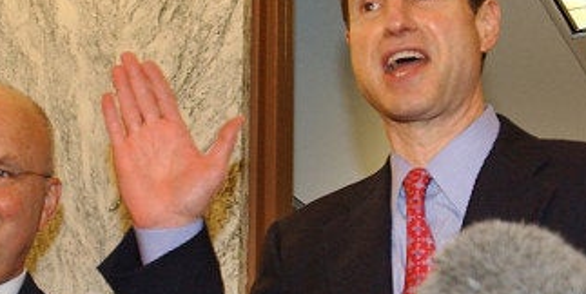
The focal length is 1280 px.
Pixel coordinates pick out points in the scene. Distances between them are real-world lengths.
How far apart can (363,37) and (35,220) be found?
2.87ft

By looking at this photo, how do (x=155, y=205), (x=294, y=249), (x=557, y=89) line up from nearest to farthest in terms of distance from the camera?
(x=155, y=205) → (x=294, y=249) → (x=557, y=89)

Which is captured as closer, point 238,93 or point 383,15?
point 383,15

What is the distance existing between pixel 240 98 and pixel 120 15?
508 millimetres

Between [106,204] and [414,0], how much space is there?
1.47 meters

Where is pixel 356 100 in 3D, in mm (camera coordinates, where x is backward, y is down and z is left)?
(-6255, -226, -310)

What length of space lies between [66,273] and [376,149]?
3330mm

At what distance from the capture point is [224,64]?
335 centimetres

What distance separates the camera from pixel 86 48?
357cm

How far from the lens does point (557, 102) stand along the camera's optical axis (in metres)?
7.24

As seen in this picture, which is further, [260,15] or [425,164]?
[260,15]

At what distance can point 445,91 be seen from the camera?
2.04 metres

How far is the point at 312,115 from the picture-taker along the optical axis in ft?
20.1

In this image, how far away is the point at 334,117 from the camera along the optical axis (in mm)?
6203

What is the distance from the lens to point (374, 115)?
646 cm

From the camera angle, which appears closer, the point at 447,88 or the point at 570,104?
the point at 447,88

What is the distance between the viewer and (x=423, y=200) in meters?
1.87

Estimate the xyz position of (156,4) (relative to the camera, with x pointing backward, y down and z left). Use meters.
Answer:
(-3.53, -0.39, 0.38)

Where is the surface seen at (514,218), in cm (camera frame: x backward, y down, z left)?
(-170, 9, -29)

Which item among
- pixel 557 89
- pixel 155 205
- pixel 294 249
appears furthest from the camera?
pixel 557 89

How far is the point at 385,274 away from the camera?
5.72ft

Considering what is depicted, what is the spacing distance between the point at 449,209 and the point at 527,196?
0.60 feet

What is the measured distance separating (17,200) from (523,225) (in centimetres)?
218
